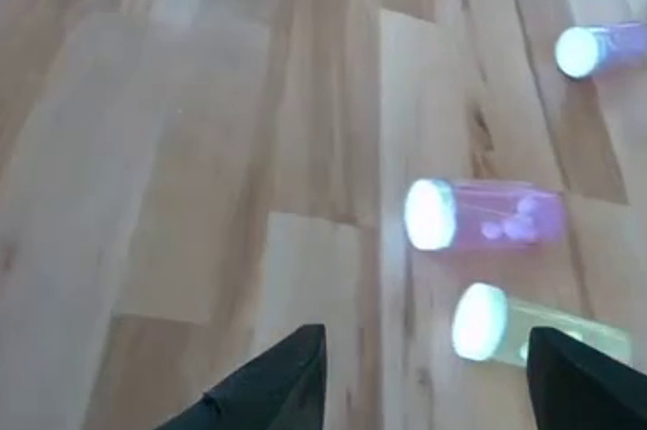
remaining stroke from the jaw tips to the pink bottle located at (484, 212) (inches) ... 5
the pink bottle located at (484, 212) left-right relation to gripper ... right
